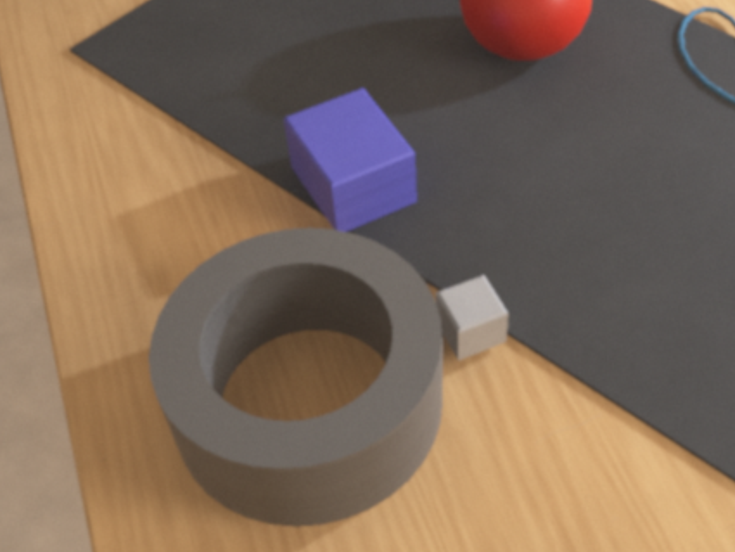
Q: Of pixel (x=689, y=9) and pixel (x=346, y=338), which one is farther from the camera?
A: Pixel (x=689, y=9) is the more distant one.
Q: is the block at (x=351, y=160) closer than 12 inches to the camera
Return a boolean.
A: False
Q: What's the camera's distance to the cube at (x=471, y=317)? Report lengths in inches.
A: Close to 17.2 inches.
